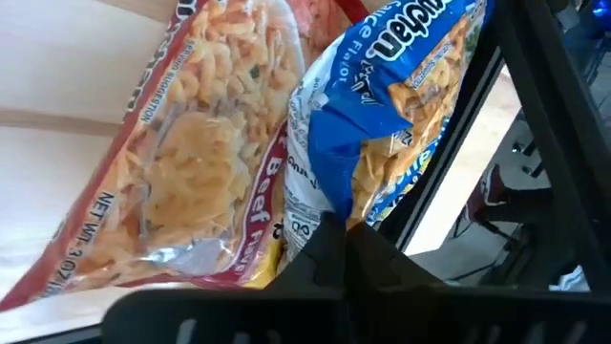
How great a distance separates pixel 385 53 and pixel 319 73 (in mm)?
22

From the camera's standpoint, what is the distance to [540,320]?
0.034 m

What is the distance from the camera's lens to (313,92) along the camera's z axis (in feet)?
0.333

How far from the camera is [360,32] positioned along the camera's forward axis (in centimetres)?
10.0

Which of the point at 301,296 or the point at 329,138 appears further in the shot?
the point at 329,138

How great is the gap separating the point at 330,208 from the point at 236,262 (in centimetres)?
5.7

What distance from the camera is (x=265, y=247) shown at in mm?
137

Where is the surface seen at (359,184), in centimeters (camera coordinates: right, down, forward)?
(1.6, 0.4, 9.7)

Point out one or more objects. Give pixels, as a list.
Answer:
- noodle packets (281, 143)

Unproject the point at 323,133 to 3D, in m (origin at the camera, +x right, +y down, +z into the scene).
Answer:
(0.005, -0.013, 0.097)

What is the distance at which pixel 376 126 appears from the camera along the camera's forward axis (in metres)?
0.095

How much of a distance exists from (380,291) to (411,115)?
61 millimetres

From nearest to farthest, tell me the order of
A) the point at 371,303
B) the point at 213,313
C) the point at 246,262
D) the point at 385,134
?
1. the point at 213,313
2. the point at 371,303
3. the point at 385,134
4. the point at 246,262

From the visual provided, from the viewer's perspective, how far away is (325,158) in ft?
0.318

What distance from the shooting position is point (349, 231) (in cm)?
9.0

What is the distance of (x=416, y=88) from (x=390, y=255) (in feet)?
0.185

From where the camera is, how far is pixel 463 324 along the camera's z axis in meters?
0.035

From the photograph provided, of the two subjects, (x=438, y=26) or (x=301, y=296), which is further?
(x=438, y=26)
